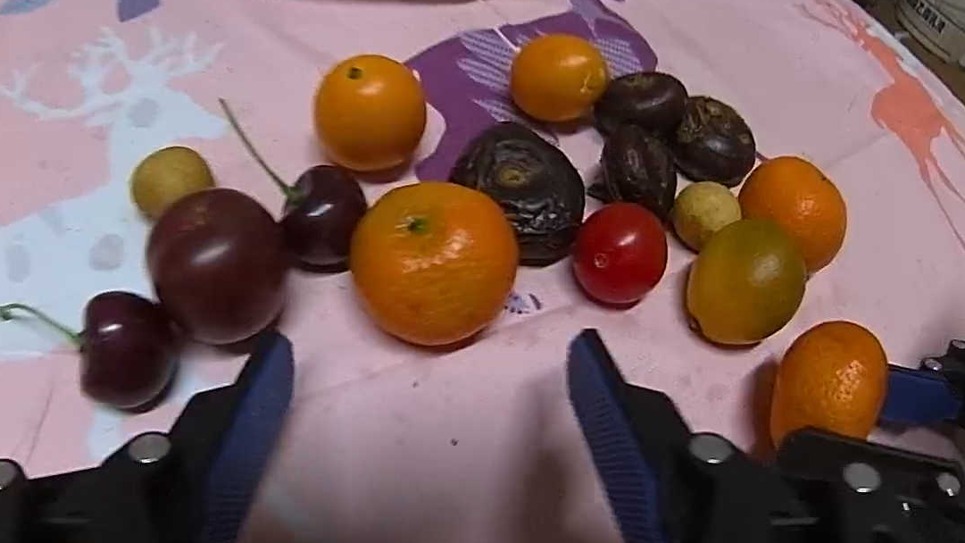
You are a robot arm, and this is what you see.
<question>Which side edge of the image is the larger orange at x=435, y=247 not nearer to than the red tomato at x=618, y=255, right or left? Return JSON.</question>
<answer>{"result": "right"}</answer>
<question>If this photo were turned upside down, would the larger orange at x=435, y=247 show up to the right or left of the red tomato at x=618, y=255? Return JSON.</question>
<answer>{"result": "right"}</answer>
